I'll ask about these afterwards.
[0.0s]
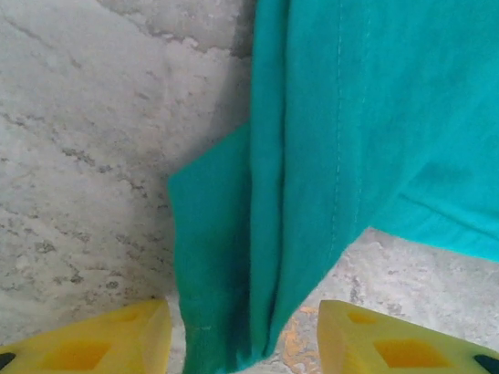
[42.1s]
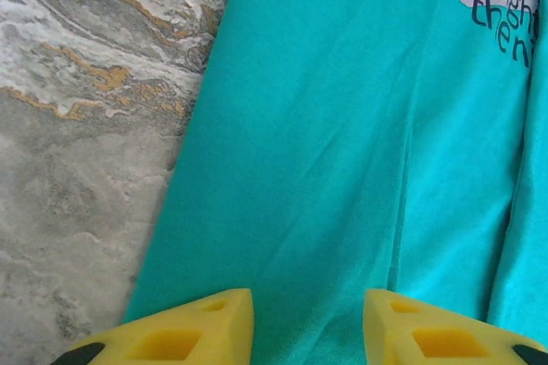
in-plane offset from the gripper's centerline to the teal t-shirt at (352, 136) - Right by 0.6 in / up by 1.3 in
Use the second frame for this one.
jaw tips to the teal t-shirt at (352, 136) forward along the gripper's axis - 1.6 in
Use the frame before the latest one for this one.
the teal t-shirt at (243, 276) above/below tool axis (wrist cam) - Up by 0.4 in
